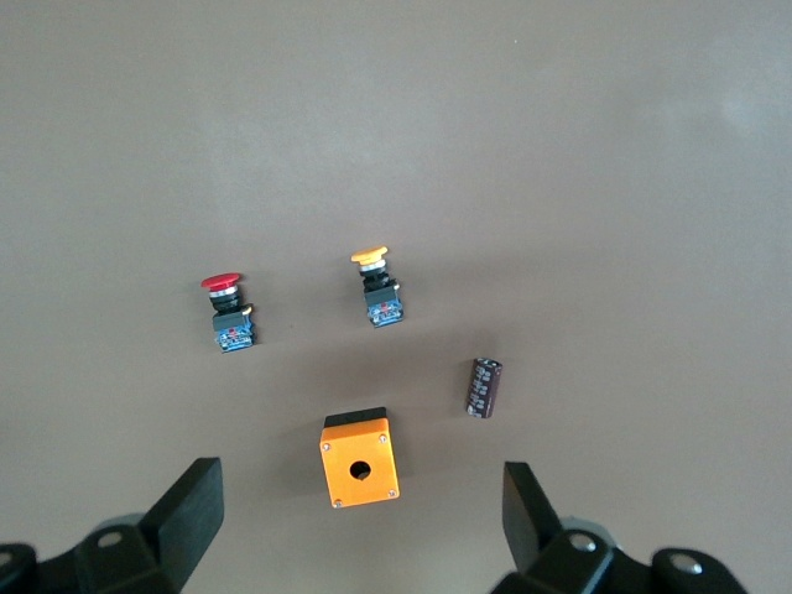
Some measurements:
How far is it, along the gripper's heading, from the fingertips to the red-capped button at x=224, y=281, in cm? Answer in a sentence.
The forward offset of the red-capped button at x=224, y=281 from the gripper's fingertips along the tool axis is 33.2 centimetres.
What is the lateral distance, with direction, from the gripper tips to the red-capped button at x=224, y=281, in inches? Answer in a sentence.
In the left-right direction, the red-capped button at x=224, y=281 is displaced from the claw by 6.5 inches to the left.
